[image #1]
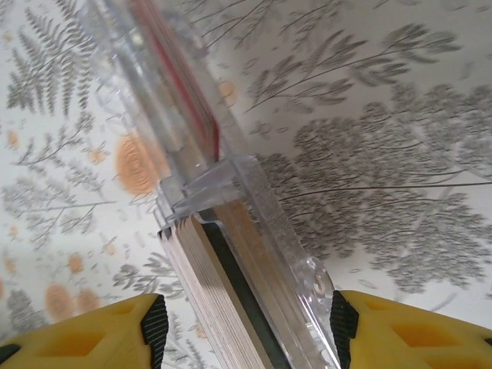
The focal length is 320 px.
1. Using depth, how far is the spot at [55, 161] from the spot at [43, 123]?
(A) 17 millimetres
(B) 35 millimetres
B
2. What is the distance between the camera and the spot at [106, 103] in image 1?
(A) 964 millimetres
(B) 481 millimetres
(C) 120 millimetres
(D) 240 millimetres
D
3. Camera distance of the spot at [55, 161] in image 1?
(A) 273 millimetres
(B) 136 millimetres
A
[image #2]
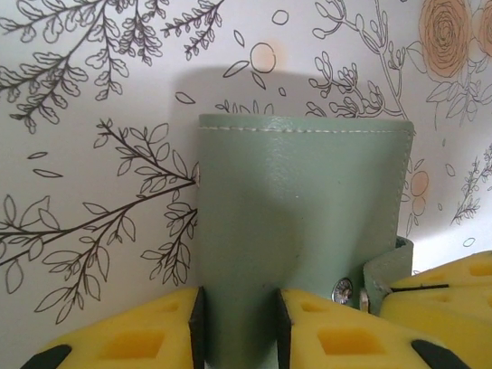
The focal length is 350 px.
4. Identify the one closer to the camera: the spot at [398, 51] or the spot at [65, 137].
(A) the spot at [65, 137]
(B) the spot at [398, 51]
A
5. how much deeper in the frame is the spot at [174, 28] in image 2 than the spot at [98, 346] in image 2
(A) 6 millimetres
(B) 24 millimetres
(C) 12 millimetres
B
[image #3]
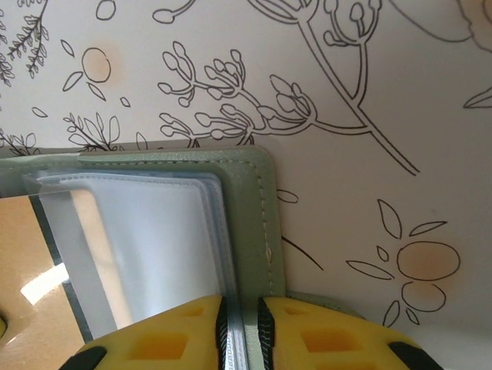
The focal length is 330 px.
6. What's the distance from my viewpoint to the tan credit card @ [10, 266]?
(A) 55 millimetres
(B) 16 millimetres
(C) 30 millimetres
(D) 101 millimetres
D
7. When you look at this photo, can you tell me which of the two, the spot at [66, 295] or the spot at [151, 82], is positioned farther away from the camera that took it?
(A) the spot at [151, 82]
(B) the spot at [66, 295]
B
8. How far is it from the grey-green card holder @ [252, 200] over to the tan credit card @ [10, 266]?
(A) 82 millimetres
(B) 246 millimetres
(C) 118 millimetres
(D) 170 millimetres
A
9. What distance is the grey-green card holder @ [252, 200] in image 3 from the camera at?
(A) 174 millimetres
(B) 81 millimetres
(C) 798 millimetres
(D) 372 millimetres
B
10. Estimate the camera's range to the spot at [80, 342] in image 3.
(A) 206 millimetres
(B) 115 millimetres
B
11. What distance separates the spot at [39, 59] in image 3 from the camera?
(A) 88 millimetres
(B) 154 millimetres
A
